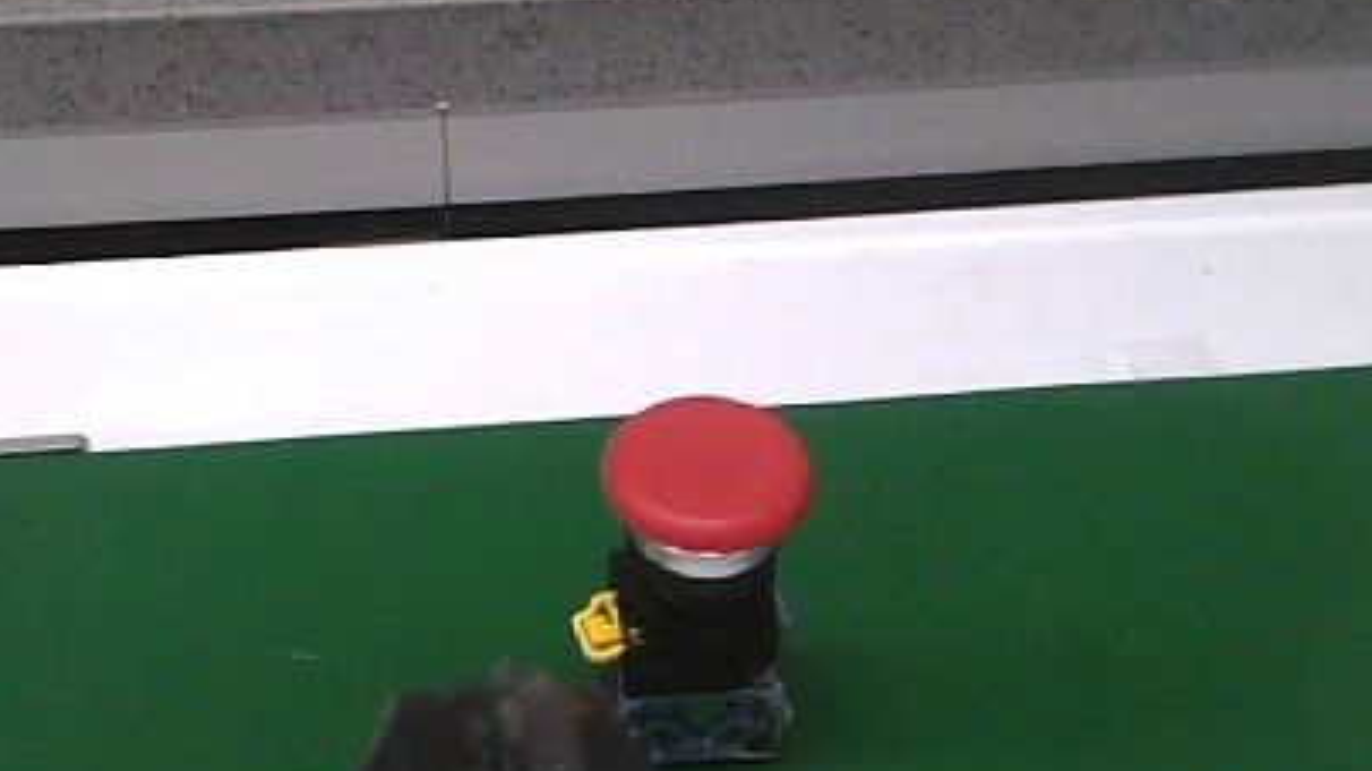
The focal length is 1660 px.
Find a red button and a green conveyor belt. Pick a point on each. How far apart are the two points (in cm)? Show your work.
Red button: pixel (704, 473), depth ≈ 30.8 cm
Green conveyor belt: pixel (1173, 653), depth ≈ 36.2 cm
Offset across the image ≈ 11.5 cm
Depth offset = 36.2 - 30.8 = 5.4 cm
Straight-line distance = √(offset across the image² + depth offset²) = √(11.5² + 5.4²) = 12.7 cm
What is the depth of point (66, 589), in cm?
38.6
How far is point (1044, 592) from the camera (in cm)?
37.6
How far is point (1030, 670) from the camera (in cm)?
36.0
